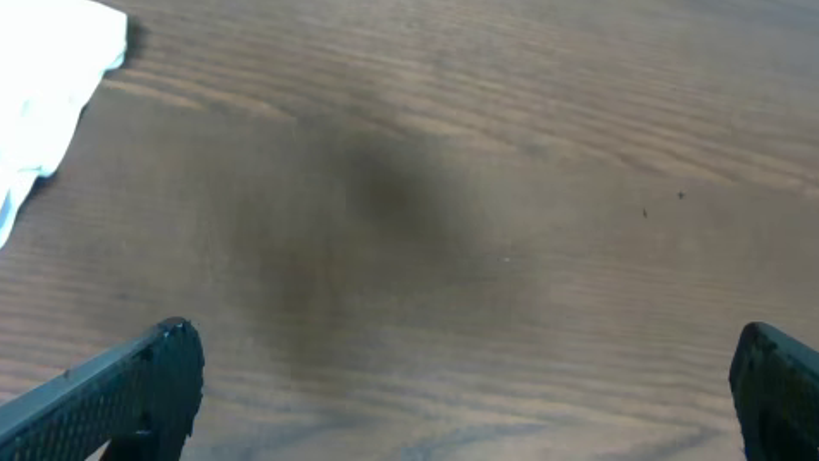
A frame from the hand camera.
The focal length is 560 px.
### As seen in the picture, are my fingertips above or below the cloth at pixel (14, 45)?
below

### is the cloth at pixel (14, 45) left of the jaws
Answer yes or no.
yes

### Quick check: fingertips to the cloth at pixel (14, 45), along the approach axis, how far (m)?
0.246

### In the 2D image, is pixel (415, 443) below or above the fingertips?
below

